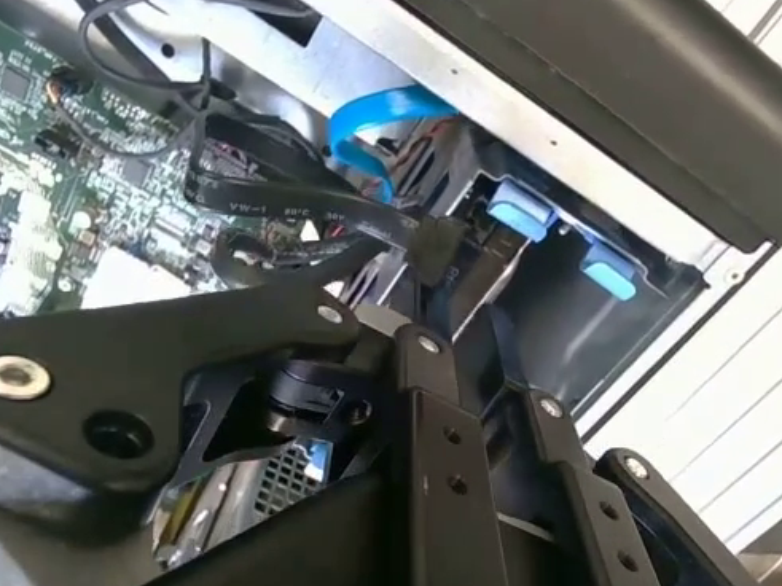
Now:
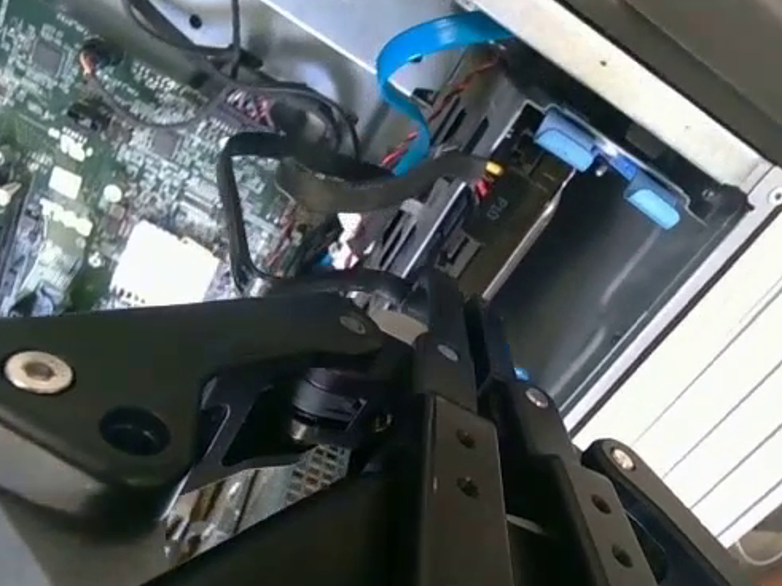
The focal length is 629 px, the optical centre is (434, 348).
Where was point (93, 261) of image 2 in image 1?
[63, 285]
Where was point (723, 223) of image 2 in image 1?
[682, 296]
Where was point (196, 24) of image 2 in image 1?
[168, 53]
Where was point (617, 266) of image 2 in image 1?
[581, 322]
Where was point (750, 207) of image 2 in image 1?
[707, 285]
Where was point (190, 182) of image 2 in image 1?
[161, 210]
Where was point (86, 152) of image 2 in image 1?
[56, 177]
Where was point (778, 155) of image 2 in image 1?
[733, 236]
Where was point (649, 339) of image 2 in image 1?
[604, 409]
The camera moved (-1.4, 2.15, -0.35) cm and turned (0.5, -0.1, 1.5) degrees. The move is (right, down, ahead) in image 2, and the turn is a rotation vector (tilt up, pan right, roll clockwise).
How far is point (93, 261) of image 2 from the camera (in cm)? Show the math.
Match in image 1: (63, 285)
Lens distortion: small
With the camera's turn undone = (63, 285) rotated by (-0.5, 0.1, -1.5) degrees = (63, 300)
Parallax in y = 300 - 261 = 39 px
Pixels from centre = 300 - 348 = -48 px
Depth = (focal length * move down - pixels from centre * move ahead) / parallax = (629 * 2.15 - (-48) * (-0.35)) / 39 = (1352.35 - 16.8) / 39 = 1335.55 / 39 = 34.2 cm
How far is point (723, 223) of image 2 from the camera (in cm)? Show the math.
Match in image 1: (682, 296)
Lens distortion: small
With the camera's turn undone = (682, 296) rotated by (-0.5, 0.1, -1.5) degrees = (682, 295)
Parallax in y = 295 - 223 = 72 px
Pixels from centre = 295 - 348 = -53 px
Depth = (focal length * move down - pixels from centre * move ahead) / parallax = (629 * 2.15 - (-53) * (-0.35)) / 72 = (1352.35 - 18.55) / 72 = 1333.8 / 72 = 18.5 cm
